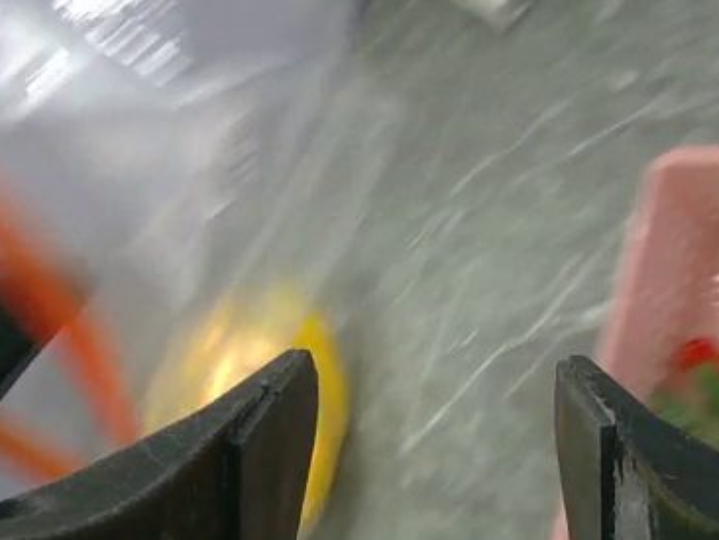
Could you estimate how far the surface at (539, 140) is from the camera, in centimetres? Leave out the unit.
57.9

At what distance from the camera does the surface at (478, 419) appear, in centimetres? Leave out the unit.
52.4

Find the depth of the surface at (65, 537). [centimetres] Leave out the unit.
6.4

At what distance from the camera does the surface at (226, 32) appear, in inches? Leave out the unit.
29.2

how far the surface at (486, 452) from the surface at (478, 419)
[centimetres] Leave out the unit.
2.5

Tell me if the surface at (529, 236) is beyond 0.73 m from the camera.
no

